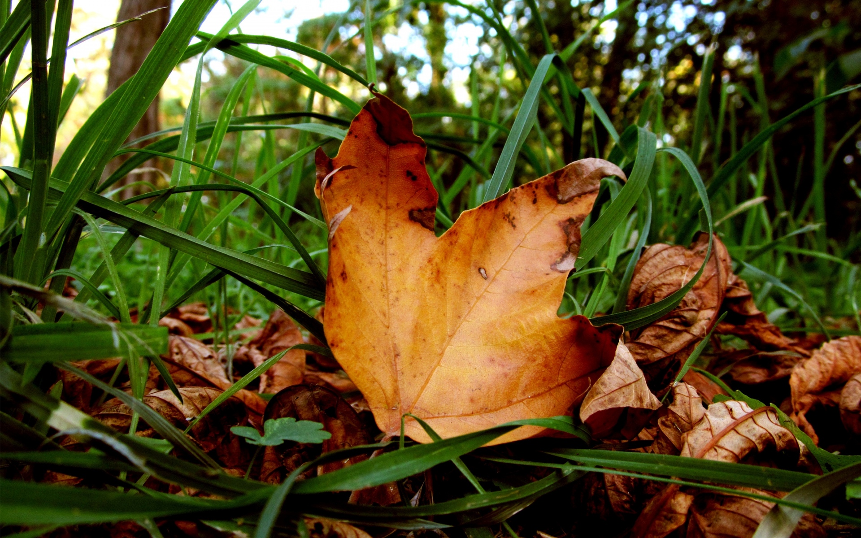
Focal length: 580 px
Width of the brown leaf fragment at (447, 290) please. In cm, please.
11.7 cm
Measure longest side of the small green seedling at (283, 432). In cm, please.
3.2 cm
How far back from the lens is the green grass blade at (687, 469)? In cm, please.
17.0 cm
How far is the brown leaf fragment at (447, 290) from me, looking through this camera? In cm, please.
20.3 cm
